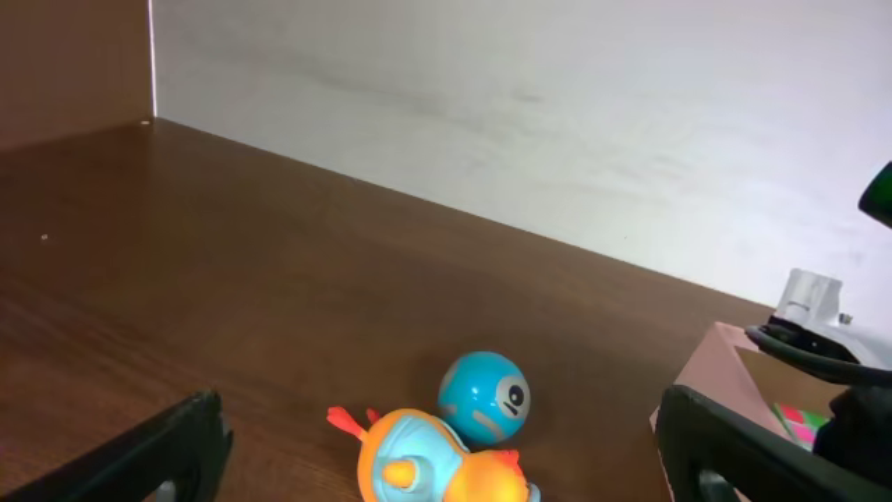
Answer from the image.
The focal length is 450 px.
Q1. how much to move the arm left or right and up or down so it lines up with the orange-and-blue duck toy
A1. Left: 1.3 centimeters / down: 11.9 centimeters

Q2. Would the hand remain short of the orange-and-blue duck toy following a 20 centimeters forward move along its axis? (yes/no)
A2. No

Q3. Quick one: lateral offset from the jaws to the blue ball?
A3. Right: 2.2 centimeters

